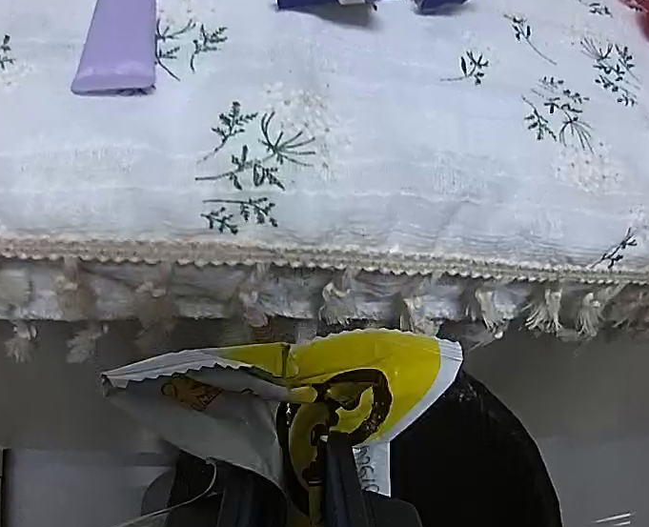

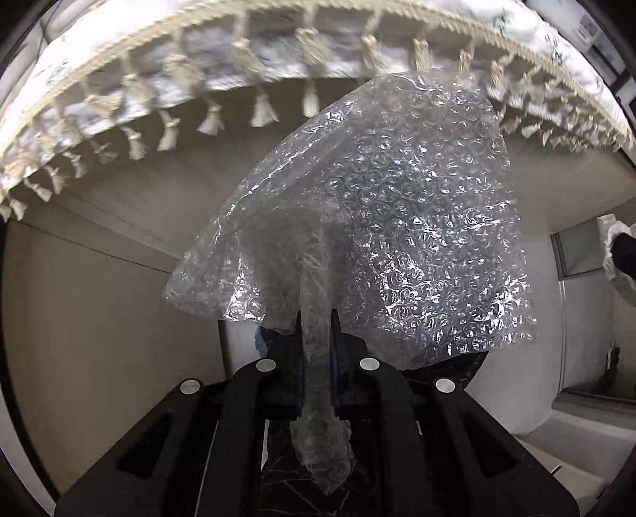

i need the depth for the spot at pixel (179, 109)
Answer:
0.107 m
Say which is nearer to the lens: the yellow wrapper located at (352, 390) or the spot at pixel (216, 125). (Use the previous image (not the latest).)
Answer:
the yellow wrapper located at (352, 390)
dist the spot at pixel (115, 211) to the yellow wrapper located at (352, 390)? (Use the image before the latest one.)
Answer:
0.089 m
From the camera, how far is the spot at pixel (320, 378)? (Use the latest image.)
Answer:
0.096 m
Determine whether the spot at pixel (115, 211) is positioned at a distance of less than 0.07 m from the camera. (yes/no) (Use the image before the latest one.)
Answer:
no
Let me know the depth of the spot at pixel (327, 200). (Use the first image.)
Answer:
0.176 m
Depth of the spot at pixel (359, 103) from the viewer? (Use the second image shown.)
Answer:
0.100 m
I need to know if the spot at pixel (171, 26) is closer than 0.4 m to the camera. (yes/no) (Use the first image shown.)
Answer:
yes
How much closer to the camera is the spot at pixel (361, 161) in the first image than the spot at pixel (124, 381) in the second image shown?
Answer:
0.094 m
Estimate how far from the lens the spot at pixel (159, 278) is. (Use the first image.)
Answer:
0.185 m
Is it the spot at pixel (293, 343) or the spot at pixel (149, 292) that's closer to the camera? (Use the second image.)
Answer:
the spot at pixel (293, 343)
